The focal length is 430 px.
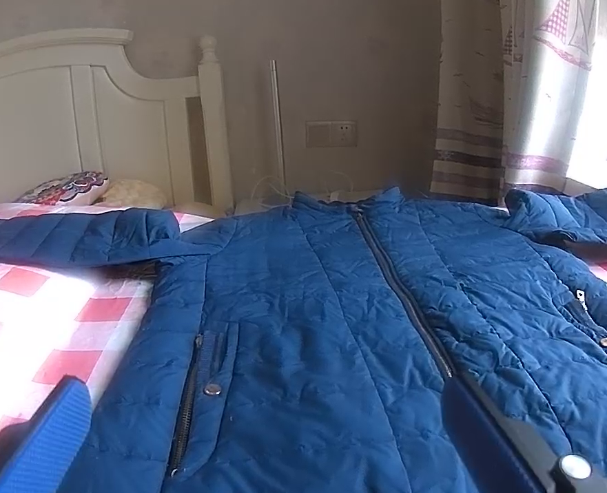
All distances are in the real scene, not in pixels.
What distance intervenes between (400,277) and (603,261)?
13.69 inches

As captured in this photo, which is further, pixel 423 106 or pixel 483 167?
pixel 423 106

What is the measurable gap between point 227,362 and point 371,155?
1.206 m

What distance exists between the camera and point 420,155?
4.689 feet

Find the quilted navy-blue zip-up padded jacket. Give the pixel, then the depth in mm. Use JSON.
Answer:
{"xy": [337, 357], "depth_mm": 315}

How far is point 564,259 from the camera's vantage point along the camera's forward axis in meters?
0.454

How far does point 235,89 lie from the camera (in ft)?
4.285

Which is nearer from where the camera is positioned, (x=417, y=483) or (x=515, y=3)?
(x=417, y=483)

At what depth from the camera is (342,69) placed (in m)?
1.313

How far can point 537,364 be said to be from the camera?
0.916ft

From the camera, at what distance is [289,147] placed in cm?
139.1

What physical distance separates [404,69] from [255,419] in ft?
4.362

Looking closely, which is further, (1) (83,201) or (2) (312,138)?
(2) (312,138)

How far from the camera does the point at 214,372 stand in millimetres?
311

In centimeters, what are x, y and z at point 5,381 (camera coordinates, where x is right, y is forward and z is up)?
(-25.6, 29.0, -11.7)

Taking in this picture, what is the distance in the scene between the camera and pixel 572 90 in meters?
0.658

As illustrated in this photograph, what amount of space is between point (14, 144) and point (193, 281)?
1.264m

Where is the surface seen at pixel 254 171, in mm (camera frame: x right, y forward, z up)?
(-161, 1405, 250)
